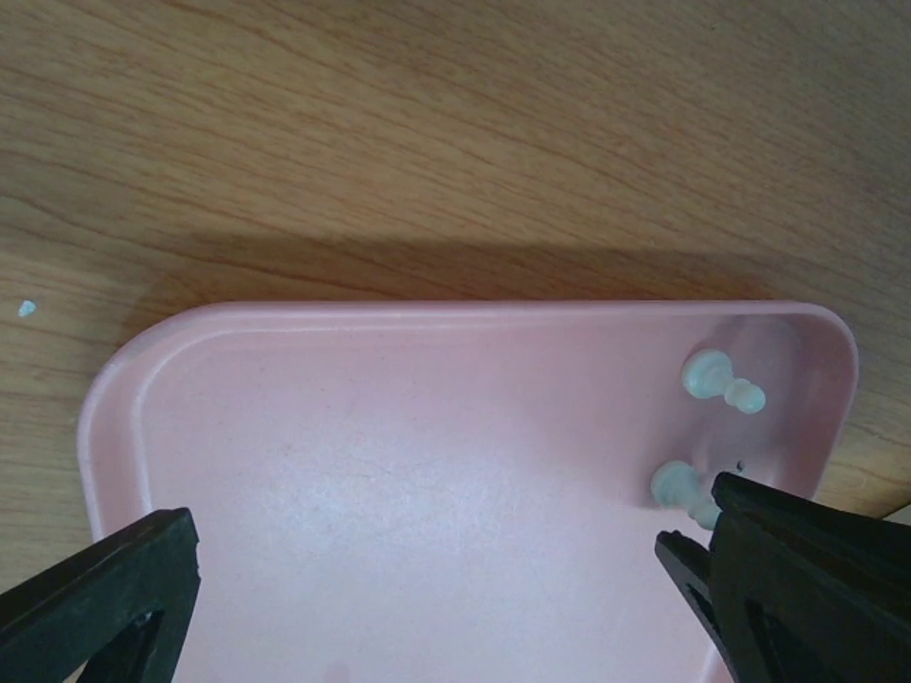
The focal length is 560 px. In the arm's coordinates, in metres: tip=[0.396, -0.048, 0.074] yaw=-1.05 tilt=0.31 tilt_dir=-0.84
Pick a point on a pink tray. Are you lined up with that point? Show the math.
Pink tray: at (413, 480)
Spot straight below the gripper: (388, 398)
Error right in the picture: about 0.006 m
Error up in the picture: about -0.028 m
Picture right, in the arm's axes = (cos(yaw), sin(yaw)) = (cos(-1.05), sin(-1.05)) = (0.498, -0.867)
Picture up, in the arm's axes = (-sin(yaw), cos(yaw)) = (0.867, 0.498)
Move = error right * picture right + error up * picture up = 0.006 * (0.498, -0.867) + (-0.028) * (0.867, 0.498) = (-0.021, -0.019) m
Target = tip + move = (0.396, -0.048) + (-0.021, -0.019) = (0.375, -0.067) m
Distance to move = sqrt((-0.021)^2 + (-0.019)^2) = 0.028 m
Lined up (within 0.02 m)? 0.028 >= 0.02, so no
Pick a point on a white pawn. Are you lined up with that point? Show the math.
White pawn: at (706, 376)
Spot straight below the gripper: (388, 398)
Error right in the picture: about 0.097 m
Error up in the picture: about -0.004 m
Picture right, in the arm's axes = (cos(yaw), sin(yaw)) = (cos(-1.05), sin(-1.05)) = (0.498, -0.867)
Picture up, in the arm's axes = (-sin(yaw), cos(yaw)) = (0.867, 0.498)
Move = error right * picture right + error up * picture up = 0.097 * (0.498, -0.867) + (-0.004) * (0.867, 0.498) = (0.045, -0.086) m
Target = tip + move = (0.396, -0.048) + (0.045, -0.086) = (0.441, -0.134) m
Distance to move = sqrt(0.045^2 + (-0.086)^2) = 0.097 m
Lined up (within 0.02 m)? 0.097 >= 0.02, so no
